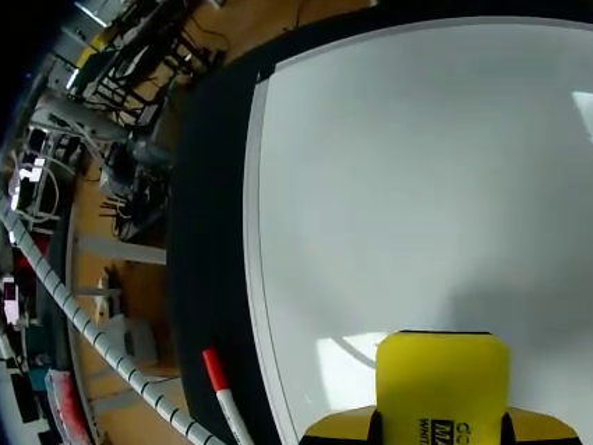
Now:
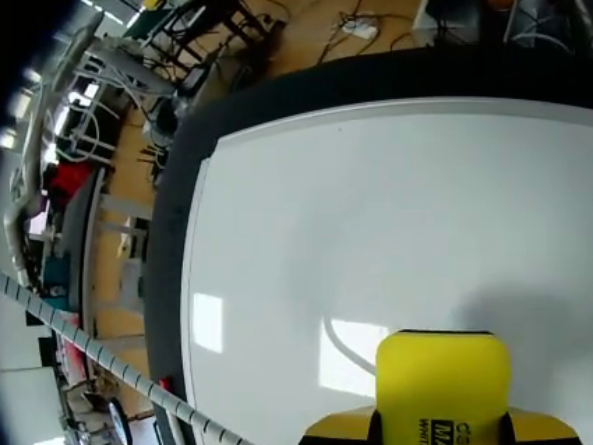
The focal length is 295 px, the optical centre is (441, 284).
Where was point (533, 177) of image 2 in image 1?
[584, 56]
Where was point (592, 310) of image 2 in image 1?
out of view
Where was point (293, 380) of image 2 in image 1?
[450, 220]
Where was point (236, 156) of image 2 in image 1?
[310, 66]
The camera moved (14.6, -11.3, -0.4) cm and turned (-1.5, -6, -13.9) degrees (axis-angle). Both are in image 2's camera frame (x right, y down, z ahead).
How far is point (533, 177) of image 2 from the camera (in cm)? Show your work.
Same point in image 1: (584, 56)
Lens distortion: too large to triangulate
Depth ≈ 17.5 cm
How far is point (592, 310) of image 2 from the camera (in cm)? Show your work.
Same point in image 1: out of view, so can't triangulate
Depth ≈ 16.7 cm
